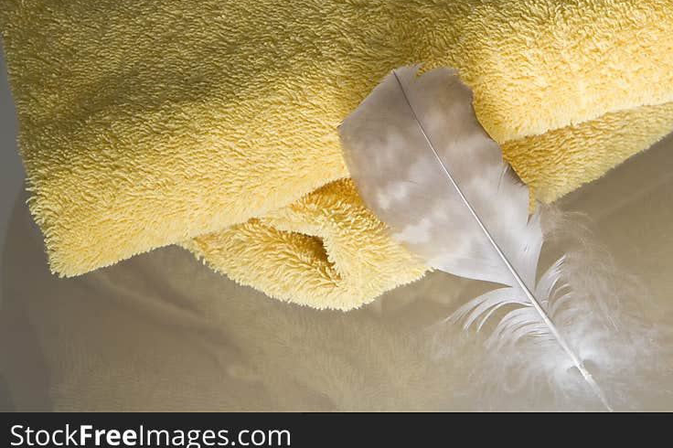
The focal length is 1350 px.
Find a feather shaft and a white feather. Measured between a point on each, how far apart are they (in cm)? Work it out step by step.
Feather shaft: pixel (507, 262), depth ≈ 44.9 cm
White feather: pixel (460, 207), depth ≈ 44.4 cm
Gap across the image ≈ 2.4 cm
Depth gap = 44.9 - 44.4 = 0.5 cm
Straight-line distance = sqrt(gap across the image^2 + depth gap^2) = sqrt(2.4^2 + 0.5^2) = 2.5 cm
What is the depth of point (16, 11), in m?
0.485
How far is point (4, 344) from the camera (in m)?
0.490
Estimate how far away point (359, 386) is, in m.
0.476
